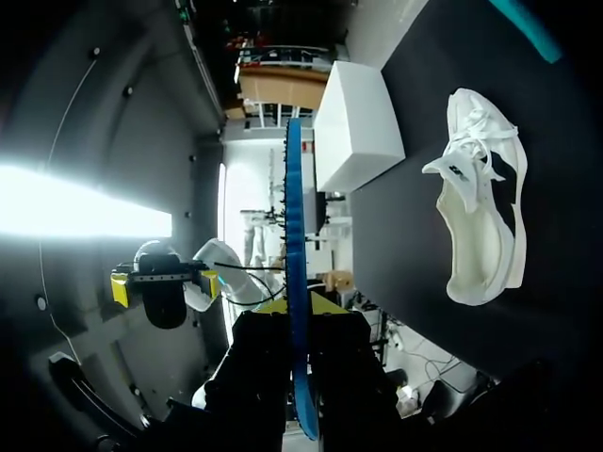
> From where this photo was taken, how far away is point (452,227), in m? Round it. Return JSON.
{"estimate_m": 0.2}
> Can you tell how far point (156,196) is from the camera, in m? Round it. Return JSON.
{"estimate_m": 2.8}
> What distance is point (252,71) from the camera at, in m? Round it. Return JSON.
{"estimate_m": 2.5}
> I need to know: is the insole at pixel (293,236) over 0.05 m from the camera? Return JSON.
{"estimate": true}
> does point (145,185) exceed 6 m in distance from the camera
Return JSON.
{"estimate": false}
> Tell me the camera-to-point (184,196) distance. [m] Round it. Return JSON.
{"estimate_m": 4.0}
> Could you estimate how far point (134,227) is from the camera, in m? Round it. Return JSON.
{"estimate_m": 1.4}
